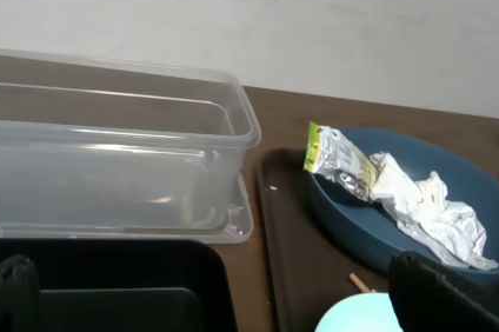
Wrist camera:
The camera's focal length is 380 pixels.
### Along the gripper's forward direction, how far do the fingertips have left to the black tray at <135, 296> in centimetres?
12.1

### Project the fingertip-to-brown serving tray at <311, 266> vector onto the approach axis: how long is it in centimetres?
16.6

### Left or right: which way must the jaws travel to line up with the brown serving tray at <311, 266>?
right

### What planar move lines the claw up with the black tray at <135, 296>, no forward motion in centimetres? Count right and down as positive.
(-5.2, +14.5)

